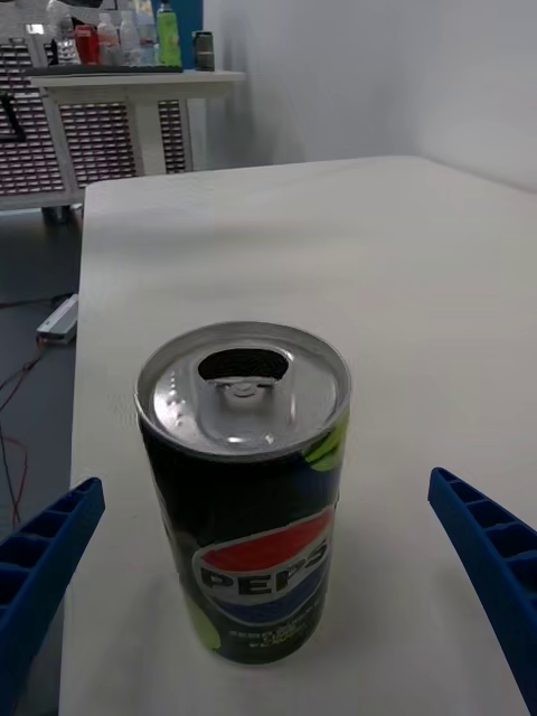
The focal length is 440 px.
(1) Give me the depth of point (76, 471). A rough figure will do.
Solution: 21 cm
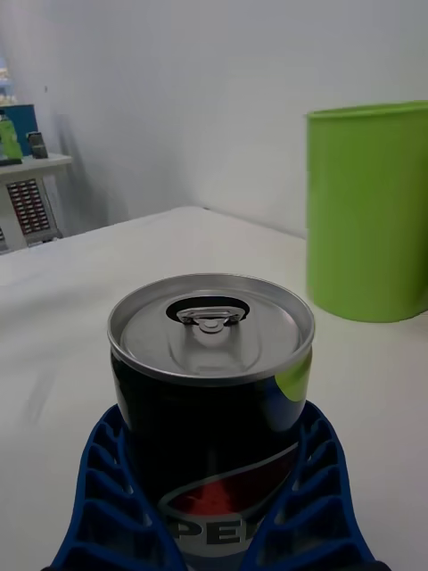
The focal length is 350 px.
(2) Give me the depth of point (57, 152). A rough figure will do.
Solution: 214 cm
